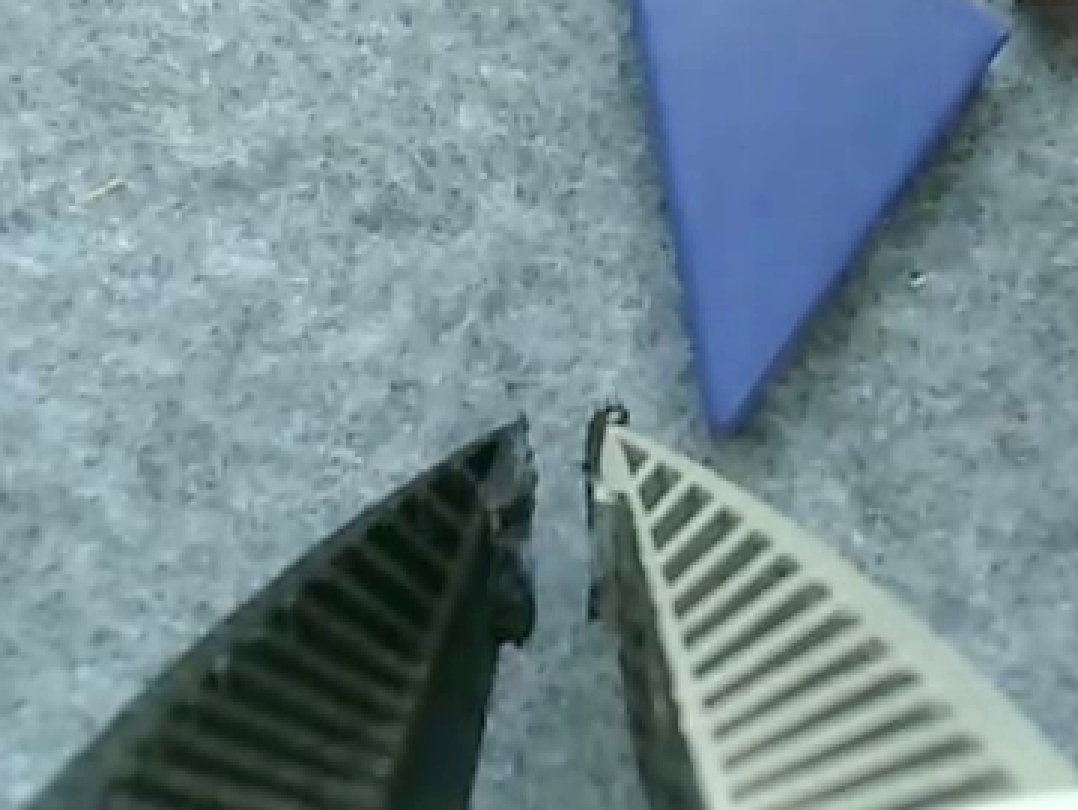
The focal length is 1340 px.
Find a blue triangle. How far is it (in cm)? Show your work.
Position in the image: (816, 64)
Endpoints: (648, 101), (1000, 37)
Size in pixels = √((1000 − 648)² + (101 − 37)²) = 358 px
Physical size ≈ 3.3 cm
Distance = focal length × physical size ÷ size in pixels = 1340 × 3.3 ÷ 358 = 12.4 cm
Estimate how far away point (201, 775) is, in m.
0.09
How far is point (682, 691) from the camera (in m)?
0.09
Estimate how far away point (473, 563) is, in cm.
10.7
